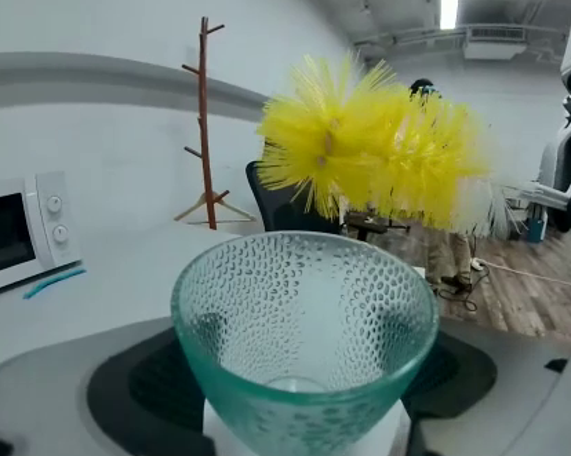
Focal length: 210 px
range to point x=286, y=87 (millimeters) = 1457
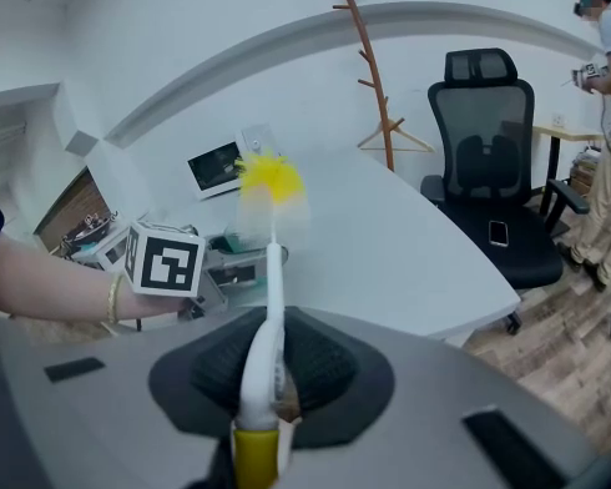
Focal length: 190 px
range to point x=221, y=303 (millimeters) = 206
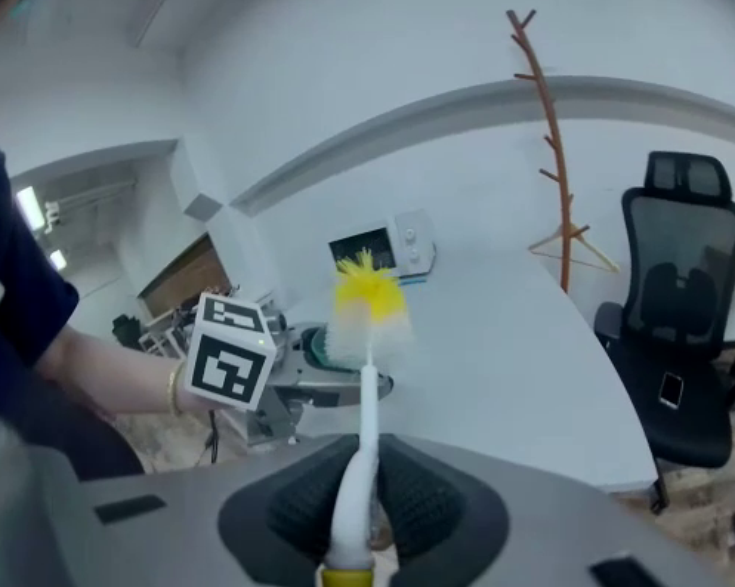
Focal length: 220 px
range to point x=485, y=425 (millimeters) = 237
